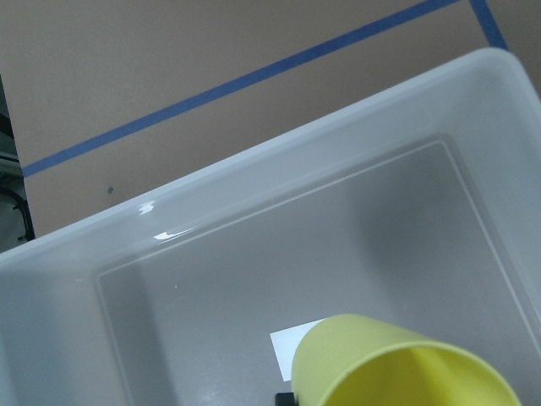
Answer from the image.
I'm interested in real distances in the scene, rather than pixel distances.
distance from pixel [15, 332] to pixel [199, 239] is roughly 13.1 cm
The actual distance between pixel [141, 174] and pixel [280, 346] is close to 17.3 cm.
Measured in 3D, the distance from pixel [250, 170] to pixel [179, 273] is 12.4 cm.
